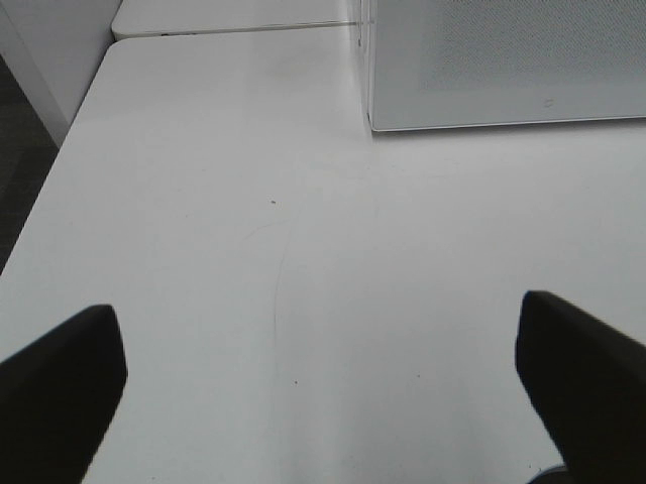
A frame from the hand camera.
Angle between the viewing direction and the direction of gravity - 38°
